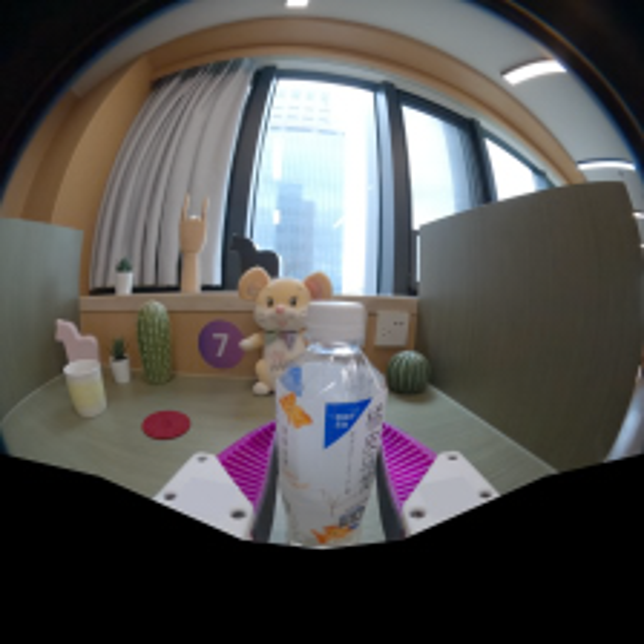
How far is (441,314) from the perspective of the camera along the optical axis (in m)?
0.519

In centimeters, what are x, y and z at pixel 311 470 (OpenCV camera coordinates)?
(-0.5, 6.8, 10.0)

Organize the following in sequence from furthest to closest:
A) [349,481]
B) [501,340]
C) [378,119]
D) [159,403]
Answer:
[378,119] > [159,403] > [501,340] > [349,481]

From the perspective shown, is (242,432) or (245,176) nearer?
(242,432)

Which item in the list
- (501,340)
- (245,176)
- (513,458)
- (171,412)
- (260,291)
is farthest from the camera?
(245,176)

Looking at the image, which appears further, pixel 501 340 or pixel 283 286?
pixel 283 286

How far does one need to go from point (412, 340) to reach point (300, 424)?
23.16 inches

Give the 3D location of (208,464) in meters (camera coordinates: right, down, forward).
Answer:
(-0.050, 0.062, 0.088)

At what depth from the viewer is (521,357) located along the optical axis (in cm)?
28.7

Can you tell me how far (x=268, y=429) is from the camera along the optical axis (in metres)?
0.129

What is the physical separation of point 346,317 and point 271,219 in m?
1.131

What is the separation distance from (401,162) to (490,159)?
750mm

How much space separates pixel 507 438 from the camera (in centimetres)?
28.8

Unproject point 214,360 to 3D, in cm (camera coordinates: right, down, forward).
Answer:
(-26.1, 9.5, 56.2)

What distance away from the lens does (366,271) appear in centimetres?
127.9

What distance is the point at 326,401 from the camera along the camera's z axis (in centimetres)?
9.7

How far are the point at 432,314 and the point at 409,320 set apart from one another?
79 mm

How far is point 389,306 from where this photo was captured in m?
0.611

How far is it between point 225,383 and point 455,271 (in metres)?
0.555

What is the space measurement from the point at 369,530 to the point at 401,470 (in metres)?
0.157

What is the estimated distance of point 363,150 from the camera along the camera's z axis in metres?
1.179

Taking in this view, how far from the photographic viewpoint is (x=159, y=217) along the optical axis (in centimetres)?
72.3
